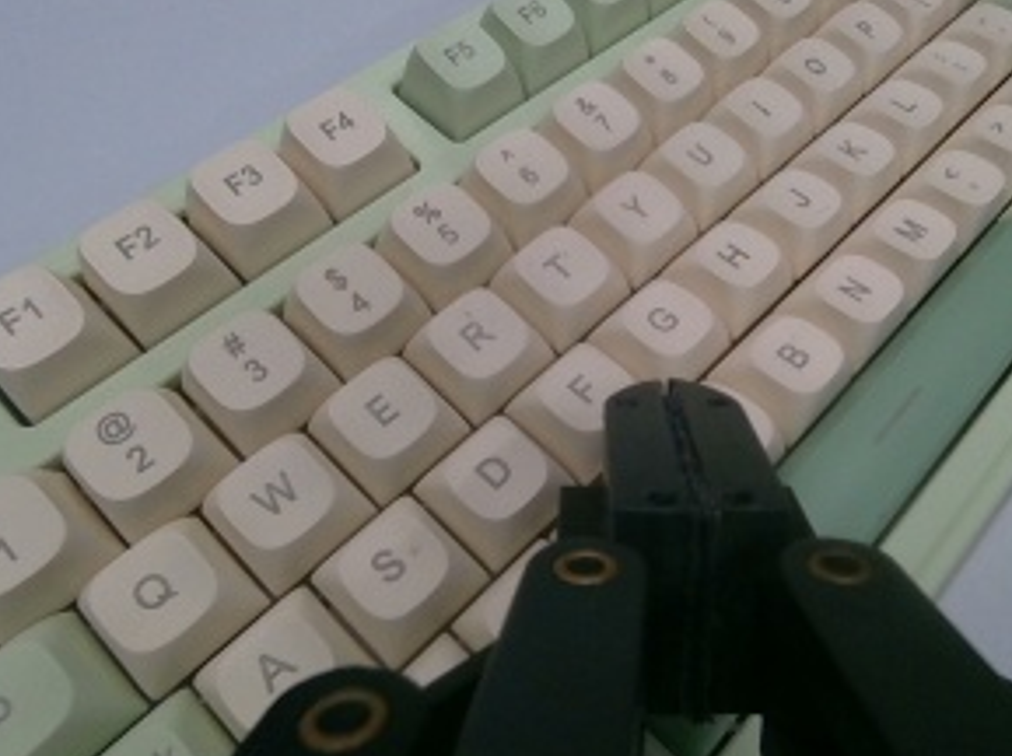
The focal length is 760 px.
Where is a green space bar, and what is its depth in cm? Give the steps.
Location: (856, 470)
Edge pixels: (893, 336), (975, 407)
Size in pixels = sqrt((975 - 893)^2 + (407 - 336)^2) = 108 px
Physical size ≈ 1.7 cm
Depth = focal length * physical size / size in pixels = 760 * 1.7 / 108 = 12.0 cm
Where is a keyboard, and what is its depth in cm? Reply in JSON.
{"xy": [828, 197], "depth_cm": 14.0}
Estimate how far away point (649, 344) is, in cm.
12.2
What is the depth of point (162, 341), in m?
0.121
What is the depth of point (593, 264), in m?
0.129
